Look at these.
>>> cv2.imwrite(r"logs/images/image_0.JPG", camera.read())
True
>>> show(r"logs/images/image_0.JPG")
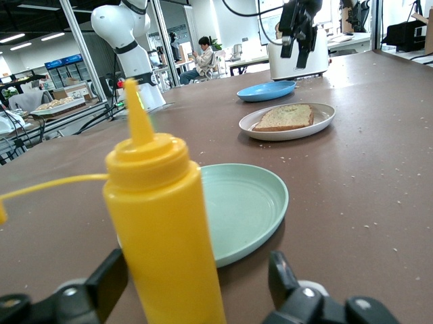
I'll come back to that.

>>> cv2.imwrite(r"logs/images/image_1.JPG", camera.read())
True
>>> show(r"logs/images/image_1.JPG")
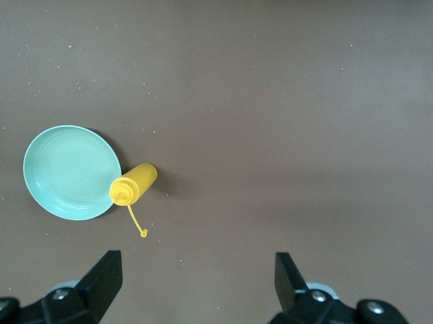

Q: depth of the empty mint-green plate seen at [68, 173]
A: 54.4 cm.
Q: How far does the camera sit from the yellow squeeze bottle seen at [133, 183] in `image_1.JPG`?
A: 41.4 cm.
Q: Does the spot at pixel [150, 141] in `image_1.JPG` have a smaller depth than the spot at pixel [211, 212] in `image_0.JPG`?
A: No.
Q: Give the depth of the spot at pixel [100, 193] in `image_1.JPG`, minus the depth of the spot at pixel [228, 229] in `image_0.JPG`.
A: 26.7 cm.
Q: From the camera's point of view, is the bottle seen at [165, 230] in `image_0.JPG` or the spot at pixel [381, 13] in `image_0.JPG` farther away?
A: The spot at pixel [381, 13] in `image_0.JPG`.
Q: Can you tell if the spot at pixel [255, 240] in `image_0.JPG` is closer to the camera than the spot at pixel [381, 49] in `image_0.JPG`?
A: Yes.
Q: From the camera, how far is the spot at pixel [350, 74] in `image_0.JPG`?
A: 93.1 cm.
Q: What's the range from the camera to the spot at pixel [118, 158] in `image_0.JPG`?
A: 10.5 cm.
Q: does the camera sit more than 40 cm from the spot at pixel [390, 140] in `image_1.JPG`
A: Yes.
